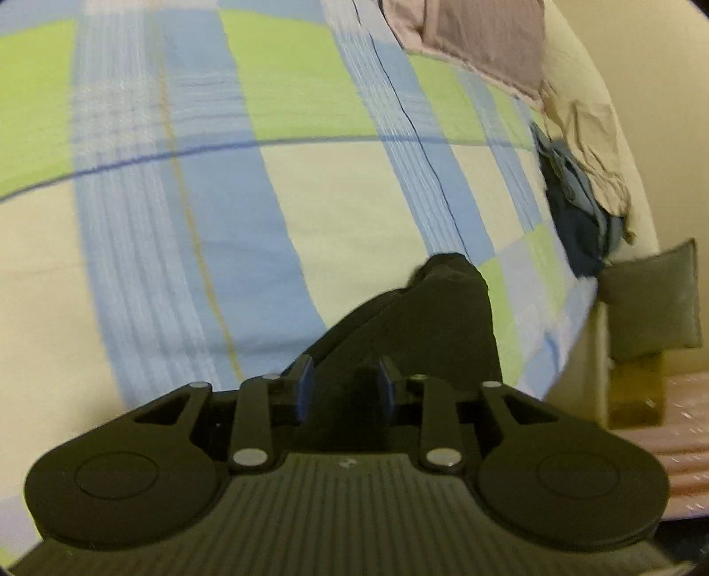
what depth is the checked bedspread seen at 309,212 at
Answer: Around 25.2 centimeters.
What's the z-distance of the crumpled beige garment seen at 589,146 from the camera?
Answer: About 71.5 centimeters from the camera.
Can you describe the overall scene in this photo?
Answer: A black gripper is over a bed covered with a blue, green and cream checked sheet, with a dark piece of fabric at its jaws. Other cloth items lie farther along the bed, including mauve, beige and dark blue ones. A greyish-green cushion is visible at the right, near a beige wall.
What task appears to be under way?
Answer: Picking up or handling clothes on a bed.
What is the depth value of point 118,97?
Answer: Its depth is about 16.3 centimeters.
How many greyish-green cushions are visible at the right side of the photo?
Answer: There is one greyish-green cushion.
